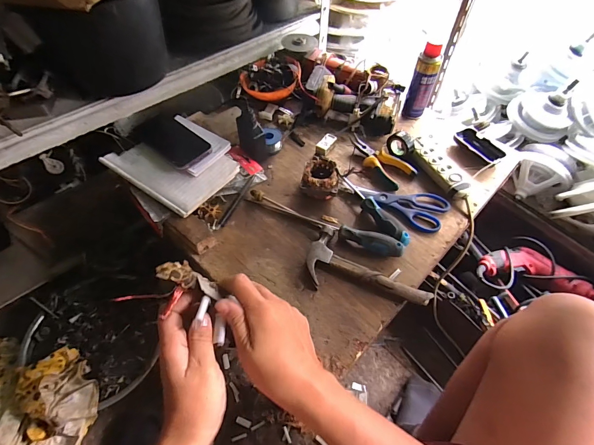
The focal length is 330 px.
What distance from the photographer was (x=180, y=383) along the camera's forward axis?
0.28 m

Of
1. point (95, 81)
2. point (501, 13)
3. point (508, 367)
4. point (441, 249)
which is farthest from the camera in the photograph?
point (501, 13)

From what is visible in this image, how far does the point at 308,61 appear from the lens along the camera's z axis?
32.12 inches

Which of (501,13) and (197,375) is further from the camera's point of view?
(501,13)

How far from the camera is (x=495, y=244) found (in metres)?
0.78

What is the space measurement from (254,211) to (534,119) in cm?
71.0

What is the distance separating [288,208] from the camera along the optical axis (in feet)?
2.08

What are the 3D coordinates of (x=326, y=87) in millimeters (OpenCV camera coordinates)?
(65, -302, 730)

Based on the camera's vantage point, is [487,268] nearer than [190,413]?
No

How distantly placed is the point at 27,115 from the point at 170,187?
330mm

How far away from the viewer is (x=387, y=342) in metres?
0.80

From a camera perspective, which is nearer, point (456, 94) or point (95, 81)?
point (95, 81)

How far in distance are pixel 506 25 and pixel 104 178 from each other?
108.1 centimetres

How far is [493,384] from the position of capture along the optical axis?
42.2cm

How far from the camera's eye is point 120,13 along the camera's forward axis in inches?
21.42

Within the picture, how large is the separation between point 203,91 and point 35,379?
780 mm

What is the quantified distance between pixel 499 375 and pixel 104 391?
2.293 ft

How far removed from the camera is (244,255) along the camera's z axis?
0.58 meters

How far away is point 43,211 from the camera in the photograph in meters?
0.76

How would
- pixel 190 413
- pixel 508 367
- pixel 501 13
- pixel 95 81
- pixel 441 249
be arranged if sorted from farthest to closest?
pixel 501 13 > pixel 95 81 > pixel 441 249 > pixel 508 367 > pixel 190 413

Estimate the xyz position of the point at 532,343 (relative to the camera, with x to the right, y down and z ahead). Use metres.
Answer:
(0.291, 0.150, 0.406)

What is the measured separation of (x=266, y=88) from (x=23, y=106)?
0.48 metres

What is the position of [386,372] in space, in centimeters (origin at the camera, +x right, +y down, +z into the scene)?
(20.9, 34.9, 76.4)
